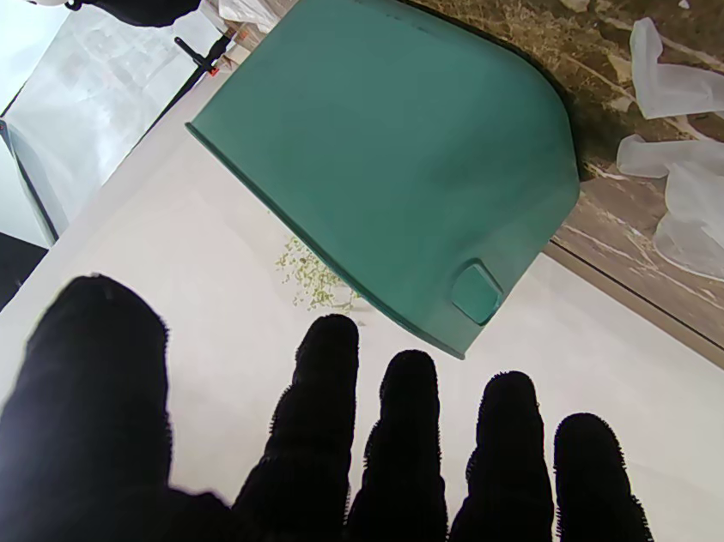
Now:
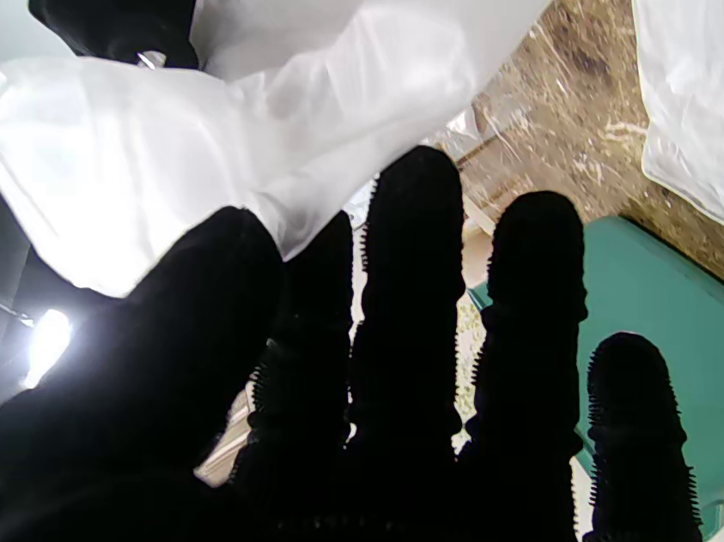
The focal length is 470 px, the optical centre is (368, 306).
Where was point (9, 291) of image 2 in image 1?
out of view
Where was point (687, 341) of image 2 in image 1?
[405, 92]
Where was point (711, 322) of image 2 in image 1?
[425, 60]
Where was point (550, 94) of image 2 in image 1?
out of view
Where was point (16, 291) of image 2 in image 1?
out of view
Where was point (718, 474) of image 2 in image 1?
[461, 230]
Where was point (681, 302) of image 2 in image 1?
[394, 49]
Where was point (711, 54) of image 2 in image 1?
out of view
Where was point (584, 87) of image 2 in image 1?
out of view
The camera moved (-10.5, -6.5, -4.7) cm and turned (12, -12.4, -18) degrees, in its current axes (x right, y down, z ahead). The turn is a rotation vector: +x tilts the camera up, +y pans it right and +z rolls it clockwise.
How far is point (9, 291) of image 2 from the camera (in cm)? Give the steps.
In image 1: out of view, so can't triangulate
Depth ≈ 256.9 cm
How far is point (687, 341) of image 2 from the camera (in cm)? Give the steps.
In image 1: (405, 92)
Lens distortion: small
With the camera's turn undone = (405, 92) rotated by (-12, 12.4, 18) degrees = (553, 230)
Shift in x = 553 − 687 = -134 px
Pixels from centre = 553 − 368 = 185 px
Depth = (focal length × move right − pixels from centre × move ahead) / shift = (470 × (-10.5) − 185 × (-4.7)) / (-134) = (-4935 − (-869.5)) / (-134) = -4065.5 / (-134) = 30.3 cm
